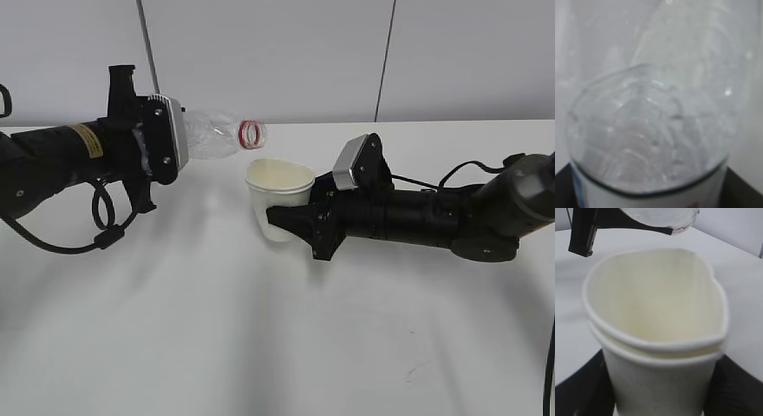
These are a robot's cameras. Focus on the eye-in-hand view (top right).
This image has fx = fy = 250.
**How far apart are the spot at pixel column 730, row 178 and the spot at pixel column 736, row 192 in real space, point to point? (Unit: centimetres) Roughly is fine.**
about 1 centimetre

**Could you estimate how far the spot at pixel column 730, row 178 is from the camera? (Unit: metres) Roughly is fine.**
about 0.09 metres

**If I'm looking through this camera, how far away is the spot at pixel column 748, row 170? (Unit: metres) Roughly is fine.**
about 0.22 metres

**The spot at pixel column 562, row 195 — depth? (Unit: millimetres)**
about 76 millimetres

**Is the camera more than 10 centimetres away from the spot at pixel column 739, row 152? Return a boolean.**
true

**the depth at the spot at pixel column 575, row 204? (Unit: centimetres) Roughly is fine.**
about 8 centimetres

